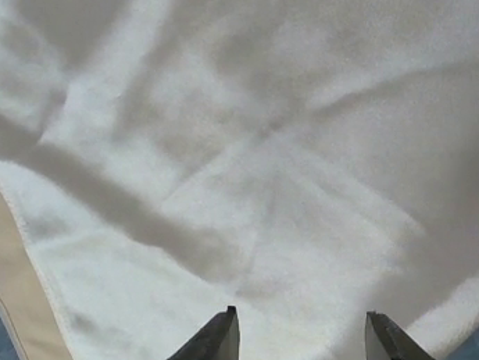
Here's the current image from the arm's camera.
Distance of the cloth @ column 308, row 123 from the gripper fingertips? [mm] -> 79 millimeters
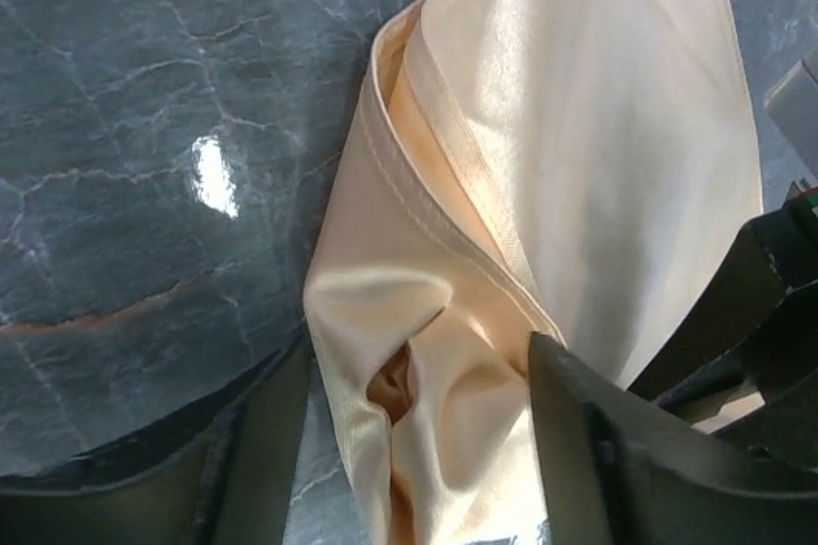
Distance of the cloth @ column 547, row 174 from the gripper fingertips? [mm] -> 77 millimeters
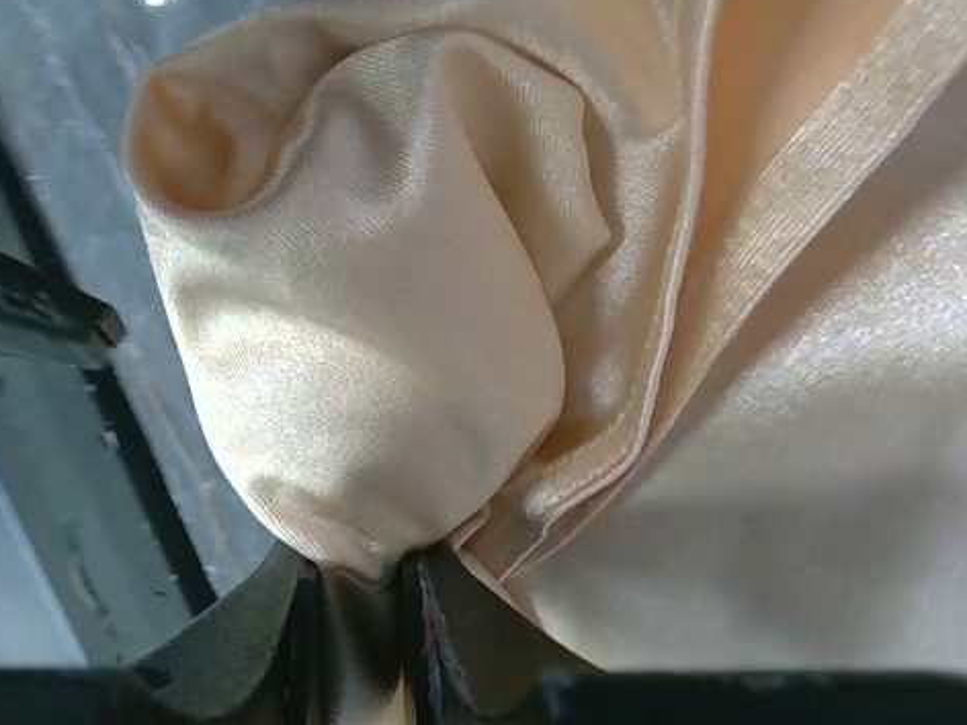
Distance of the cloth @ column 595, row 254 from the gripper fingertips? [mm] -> 69 millimeters
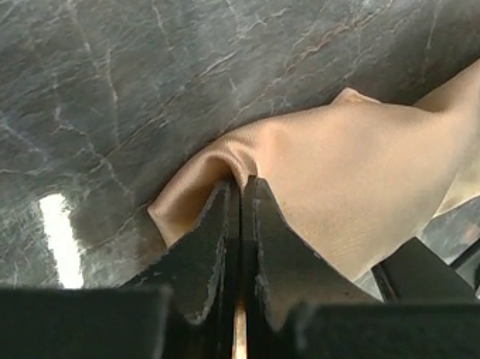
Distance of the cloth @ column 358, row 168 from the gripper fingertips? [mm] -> 41 millimeters
